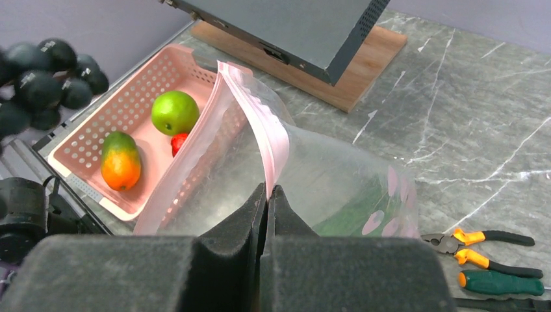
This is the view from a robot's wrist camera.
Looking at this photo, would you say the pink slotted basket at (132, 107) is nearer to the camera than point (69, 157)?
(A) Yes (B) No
(B) No
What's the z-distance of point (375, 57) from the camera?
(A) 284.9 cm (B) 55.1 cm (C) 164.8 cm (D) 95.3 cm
(B) 55.1 cm
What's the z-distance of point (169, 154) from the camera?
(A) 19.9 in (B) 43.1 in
(A) 19.9 in
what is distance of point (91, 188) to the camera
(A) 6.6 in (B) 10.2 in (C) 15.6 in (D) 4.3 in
(C) 15.6 in
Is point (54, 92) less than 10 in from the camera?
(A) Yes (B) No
(A) Yes
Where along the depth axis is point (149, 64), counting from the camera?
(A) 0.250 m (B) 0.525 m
(B) 0.525 m
